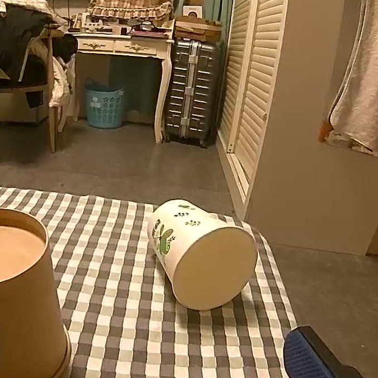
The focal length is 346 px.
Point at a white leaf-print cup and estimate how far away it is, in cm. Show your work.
Position in the image: (200, 254)
Edge pixels: (178, 302), (216, 215)
Size in pixels = sqrt((216 - 178)^2 + (302 - 215)^2) = 95 px
True size: about 7.0 cm
Distance from the camera = focal length * true size / size in pixels = 346 * 7.0 / 95 = 25.5 cm
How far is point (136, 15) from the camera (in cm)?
213.2
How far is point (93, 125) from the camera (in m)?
2.56
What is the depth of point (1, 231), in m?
0.19
